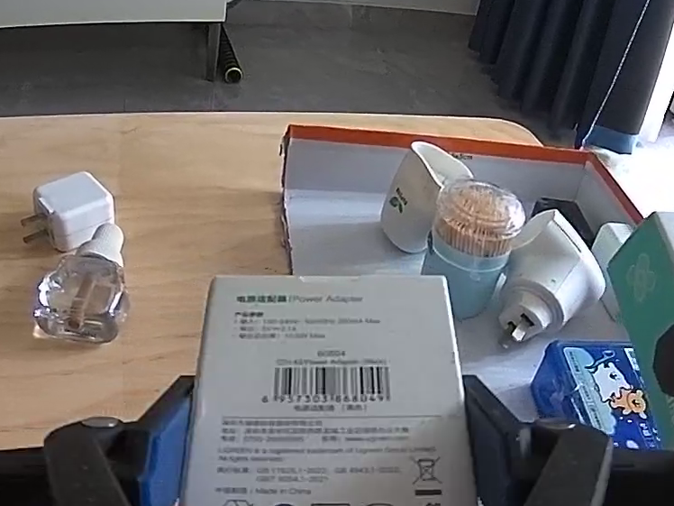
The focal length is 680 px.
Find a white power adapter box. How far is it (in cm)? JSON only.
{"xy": [329, 426], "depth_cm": 12.6}
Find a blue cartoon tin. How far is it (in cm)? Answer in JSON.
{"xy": [599, 394], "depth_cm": 29.1}
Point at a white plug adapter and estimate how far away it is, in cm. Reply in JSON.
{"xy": [545, 281], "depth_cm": 34.1}
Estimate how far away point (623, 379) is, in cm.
30.1
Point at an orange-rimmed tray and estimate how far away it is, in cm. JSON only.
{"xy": [324, 200], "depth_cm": 43.9}
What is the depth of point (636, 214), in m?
0.405
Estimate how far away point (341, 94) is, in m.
1.435
